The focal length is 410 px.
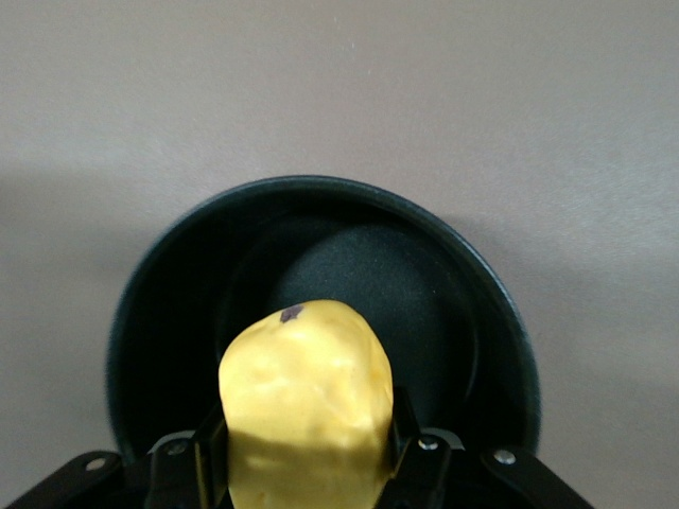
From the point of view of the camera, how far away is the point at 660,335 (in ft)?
0.681

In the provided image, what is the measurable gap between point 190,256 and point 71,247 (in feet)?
0.448

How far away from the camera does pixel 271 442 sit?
0.124 meters

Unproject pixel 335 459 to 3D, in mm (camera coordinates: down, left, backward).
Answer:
(61, 2, -122)

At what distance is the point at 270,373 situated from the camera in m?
0.123

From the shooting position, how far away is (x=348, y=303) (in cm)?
24.0

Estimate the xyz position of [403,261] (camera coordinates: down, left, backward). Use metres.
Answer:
(0.003, -0.034, -0.230)

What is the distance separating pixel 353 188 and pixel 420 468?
8.8 cm

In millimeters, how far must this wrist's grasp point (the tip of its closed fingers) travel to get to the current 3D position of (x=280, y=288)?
99

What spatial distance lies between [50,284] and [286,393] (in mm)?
244

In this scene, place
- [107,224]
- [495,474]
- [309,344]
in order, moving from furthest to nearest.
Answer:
[107,224] > [309,344] > [495,474]

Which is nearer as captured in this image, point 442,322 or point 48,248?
point 442,322

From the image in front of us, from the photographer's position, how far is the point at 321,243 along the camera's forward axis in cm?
24.0

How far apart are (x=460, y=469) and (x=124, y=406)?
0.506 feet

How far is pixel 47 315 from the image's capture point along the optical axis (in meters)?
0.283

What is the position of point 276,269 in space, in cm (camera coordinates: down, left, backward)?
(0.8, 4.0, -24.9)

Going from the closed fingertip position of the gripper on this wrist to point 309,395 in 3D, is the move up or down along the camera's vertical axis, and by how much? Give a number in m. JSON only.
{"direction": "up", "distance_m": 0.018}

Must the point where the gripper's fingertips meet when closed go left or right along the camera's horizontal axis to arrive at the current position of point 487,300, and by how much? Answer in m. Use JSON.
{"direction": "right", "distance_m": 0.070}

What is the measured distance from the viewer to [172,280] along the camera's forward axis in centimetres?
19.6

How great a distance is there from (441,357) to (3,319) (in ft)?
0.998

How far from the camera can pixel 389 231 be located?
23.0cm

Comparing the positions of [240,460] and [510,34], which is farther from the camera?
[510,34]

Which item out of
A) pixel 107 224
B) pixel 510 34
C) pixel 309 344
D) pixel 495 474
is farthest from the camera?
pixel 107 224

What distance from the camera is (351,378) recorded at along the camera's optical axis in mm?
126

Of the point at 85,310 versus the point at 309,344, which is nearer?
the point at 309,344

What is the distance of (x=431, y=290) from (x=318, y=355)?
0.385 feet

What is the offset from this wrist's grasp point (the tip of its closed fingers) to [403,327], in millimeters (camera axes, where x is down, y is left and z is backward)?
(-20, -46, -69)
